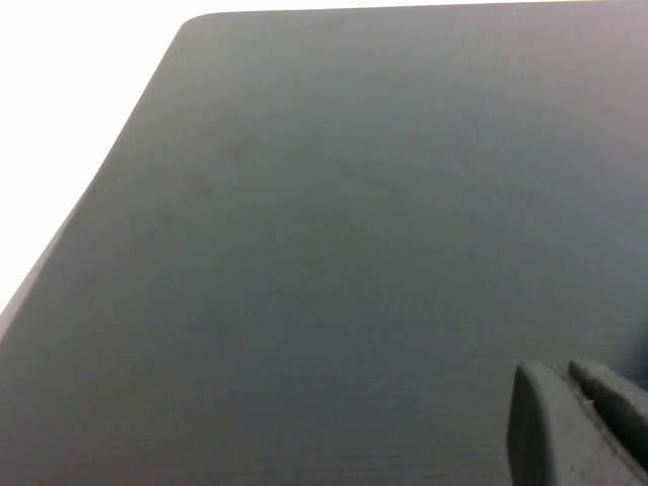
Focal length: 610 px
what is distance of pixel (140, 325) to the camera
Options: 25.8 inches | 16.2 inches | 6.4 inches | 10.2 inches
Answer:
10.2 inches
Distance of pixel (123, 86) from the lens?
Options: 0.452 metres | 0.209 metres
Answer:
0.452 metres
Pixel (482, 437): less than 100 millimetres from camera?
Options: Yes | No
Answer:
No
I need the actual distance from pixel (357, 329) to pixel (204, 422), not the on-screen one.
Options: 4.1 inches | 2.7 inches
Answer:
2.7 inches
